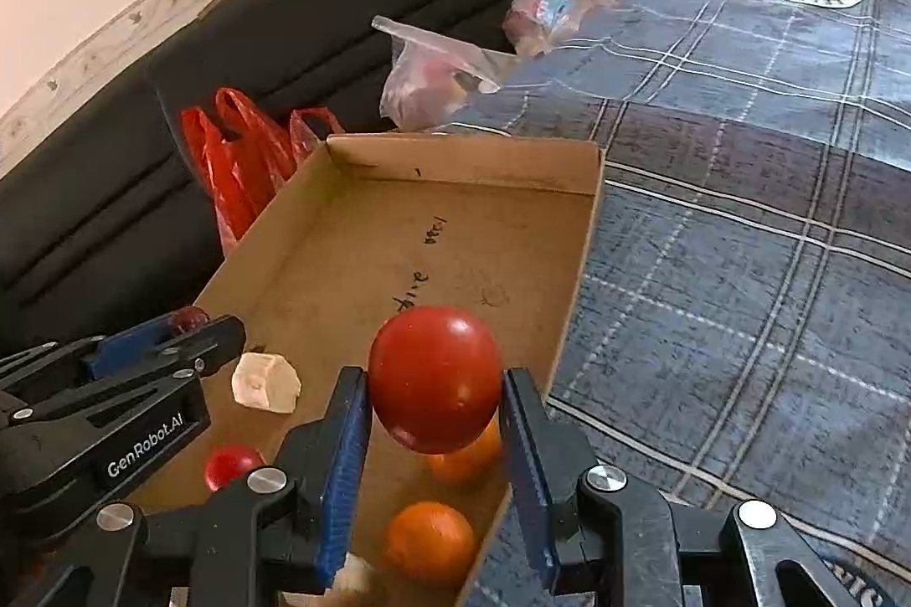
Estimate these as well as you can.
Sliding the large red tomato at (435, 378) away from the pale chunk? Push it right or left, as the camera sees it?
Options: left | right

right

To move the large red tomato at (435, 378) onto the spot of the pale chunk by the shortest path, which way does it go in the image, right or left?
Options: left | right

left

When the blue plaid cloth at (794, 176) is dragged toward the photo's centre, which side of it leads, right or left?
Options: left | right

left

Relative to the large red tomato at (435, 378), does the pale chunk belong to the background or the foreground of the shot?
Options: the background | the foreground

the background

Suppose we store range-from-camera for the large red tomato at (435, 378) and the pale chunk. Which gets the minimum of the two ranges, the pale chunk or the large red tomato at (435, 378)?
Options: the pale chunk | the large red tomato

the large red tomato

